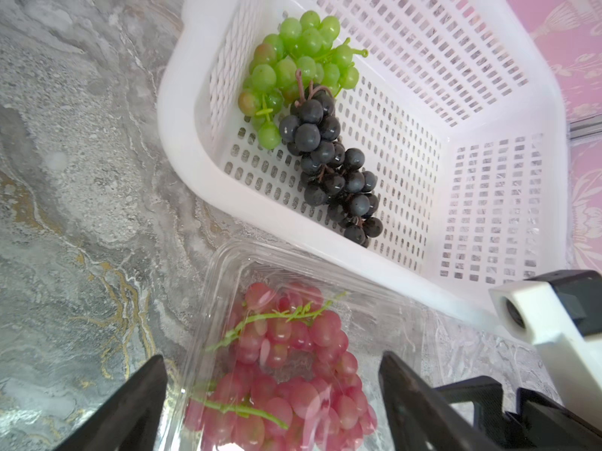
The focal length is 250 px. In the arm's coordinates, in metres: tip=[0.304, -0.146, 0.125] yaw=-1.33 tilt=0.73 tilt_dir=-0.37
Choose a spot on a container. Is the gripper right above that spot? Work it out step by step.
Container: pixel (383, 320)
Where the gripper would land: (207, 306)
Offset right in the image ≈ 0.189 m
Offset up in the image ≈ -0.031 m
Image right, in the arm's axes = (cos(yaw), sin(yaw)) = (cos(-1.33), sin(-1.33)) = (0.238, -0.971)
Image up, in the arm's axes = (-sin(yaw), cos(yaw)) = (0.971, 0.238)
Move = offset right × image right + offset up × image up = 0.189 × (0.238, -0.971) + (-0.031) × (0.971, 0.238) = (0.015, -0.191) m
Goal = tip + move = (0.304, -0.146) + (0.015, -0.191) = (0.319, -0.337) m
Distance to move = √(0.015² + (-0.191)²) = 0.192 m
Lined up (within 0.02 m)? 0.192 ≥ 0.02, so no
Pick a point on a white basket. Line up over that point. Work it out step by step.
White basket: pixel (451, 113)
Where the gripper would land: (207, 306)
Offset right in the image ≈ 0.302 m
Offset up in the image ≈ 0.204 m
Image right, in the arm's axes = (cos(yaw), sin(yaw)) = (cos(-1.33), sin(-1.33)) = (0.238, -0.971)
Image up, in the arm's axes = (-sin(yaw), cos(yaw)) = (0.971, 0.238)
Move = offset right × image right + offset up × image up = 0.302 × (0.238, -0.971) + 0.204 × (0.971, 0.238) = (0.270, -0.245) m
Goal = tip + move = (0.304, -0.146) + (0.270, -0.245) = (0.574, -0.391) m
Distance to move = √(0.270² + (-0.245)²) = 0.365 m
Lined up to begin with (within 0.02 m)? 0.365 ≥ 0.02, so no
